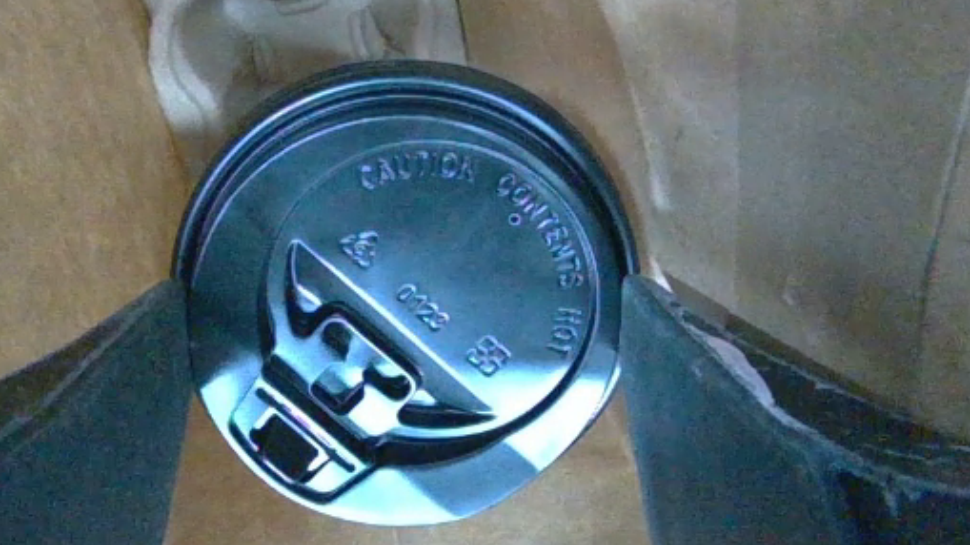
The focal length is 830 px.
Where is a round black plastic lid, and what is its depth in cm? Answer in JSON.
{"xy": [408, 250], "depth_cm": 14.1}
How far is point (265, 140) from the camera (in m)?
0.139
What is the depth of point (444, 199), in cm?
14.0
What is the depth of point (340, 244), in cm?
14.2
